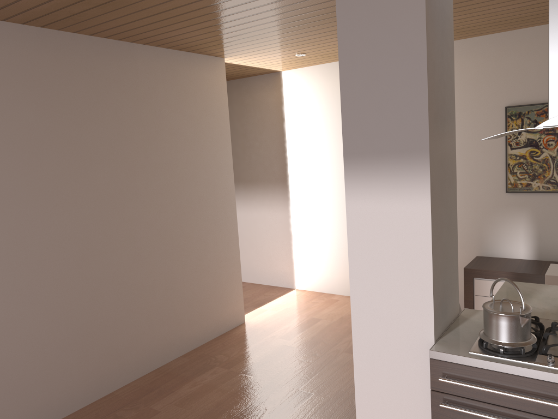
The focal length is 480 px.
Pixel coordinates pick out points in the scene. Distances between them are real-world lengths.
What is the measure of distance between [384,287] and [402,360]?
1.14 ft

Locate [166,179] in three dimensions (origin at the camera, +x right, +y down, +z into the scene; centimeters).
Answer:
(-97, -26, 417)

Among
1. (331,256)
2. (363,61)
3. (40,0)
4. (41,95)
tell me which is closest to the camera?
(363,61)

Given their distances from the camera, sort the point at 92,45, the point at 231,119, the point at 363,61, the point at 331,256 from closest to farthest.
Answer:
1. the point at 363,61
2. the point at 92,45
3. the point at 331,256
4. the point at 231,119

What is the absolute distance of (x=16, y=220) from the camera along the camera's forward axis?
10.3ft

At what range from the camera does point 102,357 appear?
3685 millimetres

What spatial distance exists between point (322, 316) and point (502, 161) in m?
2.35

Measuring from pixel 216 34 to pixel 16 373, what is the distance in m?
2.79

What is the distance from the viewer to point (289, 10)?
3.23 m

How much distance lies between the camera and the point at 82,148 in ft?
11.5

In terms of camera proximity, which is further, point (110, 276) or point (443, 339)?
point (110, 276)

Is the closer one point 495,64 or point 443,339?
point 443,339

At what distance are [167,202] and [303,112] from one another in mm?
2269

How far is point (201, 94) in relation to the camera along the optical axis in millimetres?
4499

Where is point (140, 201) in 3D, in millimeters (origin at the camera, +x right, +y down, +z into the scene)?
(-1132, -65, 3945)

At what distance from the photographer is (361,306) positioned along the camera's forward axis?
230 centimetres

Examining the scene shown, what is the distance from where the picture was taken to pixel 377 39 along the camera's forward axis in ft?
6.78

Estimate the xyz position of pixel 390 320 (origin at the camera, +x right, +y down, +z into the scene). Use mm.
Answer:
(514, 509, 2217)

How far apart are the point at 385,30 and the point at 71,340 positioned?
9.66 ft

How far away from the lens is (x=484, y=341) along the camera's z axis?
200 centimetres

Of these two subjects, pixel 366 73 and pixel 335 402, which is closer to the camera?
pixel 366 73

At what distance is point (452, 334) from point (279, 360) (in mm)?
2202

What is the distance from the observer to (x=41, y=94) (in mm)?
3256
